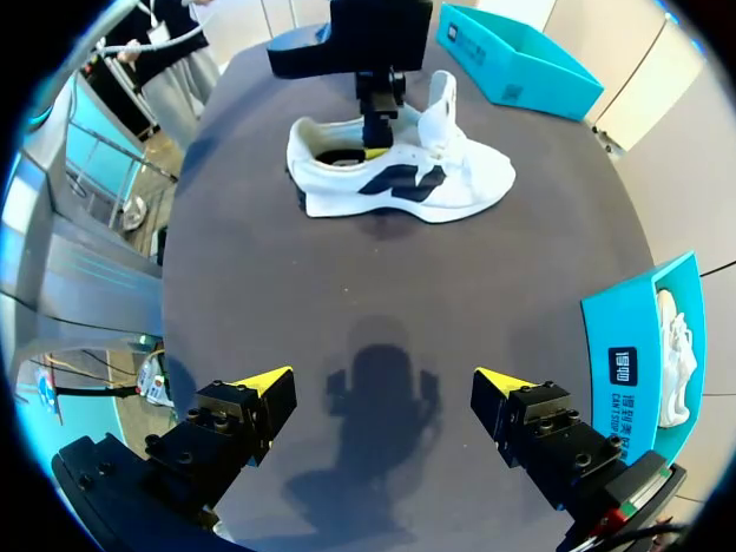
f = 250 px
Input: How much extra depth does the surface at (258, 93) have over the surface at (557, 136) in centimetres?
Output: 6.1
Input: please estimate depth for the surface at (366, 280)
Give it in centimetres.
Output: 29.4
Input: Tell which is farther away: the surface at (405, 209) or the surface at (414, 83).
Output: surface at (414, 83)
